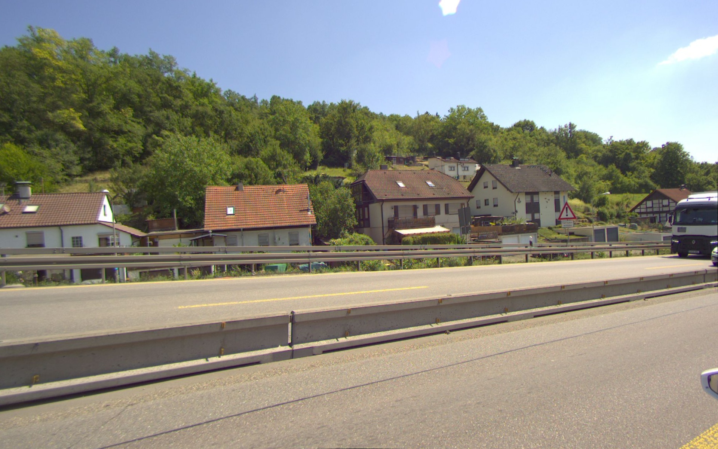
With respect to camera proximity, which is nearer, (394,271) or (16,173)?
(394,271)

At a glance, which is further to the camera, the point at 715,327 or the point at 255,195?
the point at 255,195

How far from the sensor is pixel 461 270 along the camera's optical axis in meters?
13.1

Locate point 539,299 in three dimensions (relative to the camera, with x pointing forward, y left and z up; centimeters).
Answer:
(664, -321, -125)

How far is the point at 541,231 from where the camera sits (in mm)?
53428

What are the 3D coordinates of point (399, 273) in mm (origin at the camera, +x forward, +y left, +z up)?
(12057, -1229, -1460)

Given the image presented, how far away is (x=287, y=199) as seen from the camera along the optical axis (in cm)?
3924

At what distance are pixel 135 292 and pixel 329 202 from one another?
33040 mm

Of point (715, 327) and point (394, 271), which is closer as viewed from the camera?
point (715, 327)

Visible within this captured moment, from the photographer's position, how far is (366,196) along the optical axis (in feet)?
140

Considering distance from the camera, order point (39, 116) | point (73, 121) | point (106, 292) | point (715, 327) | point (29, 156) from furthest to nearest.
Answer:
1. point (39, 116)
2. point (73, 121)
3. point (29, 156)
4. point (106, 292)
5. point (715, 327)

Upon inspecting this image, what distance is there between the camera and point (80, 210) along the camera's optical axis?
32884mm

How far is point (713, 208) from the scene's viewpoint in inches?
923

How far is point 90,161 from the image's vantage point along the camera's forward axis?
188ft

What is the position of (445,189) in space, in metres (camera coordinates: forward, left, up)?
(44.15, -10.03, 4.37)

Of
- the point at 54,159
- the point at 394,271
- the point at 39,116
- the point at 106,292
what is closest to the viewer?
the point at 106,292

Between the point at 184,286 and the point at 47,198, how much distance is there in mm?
34345

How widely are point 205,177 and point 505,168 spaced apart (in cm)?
4562

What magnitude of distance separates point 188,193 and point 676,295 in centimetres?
4371

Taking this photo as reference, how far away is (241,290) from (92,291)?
3.08m

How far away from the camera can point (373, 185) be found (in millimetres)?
41309

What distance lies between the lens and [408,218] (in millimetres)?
39764

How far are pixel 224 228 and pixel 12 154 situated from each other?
82.3ft
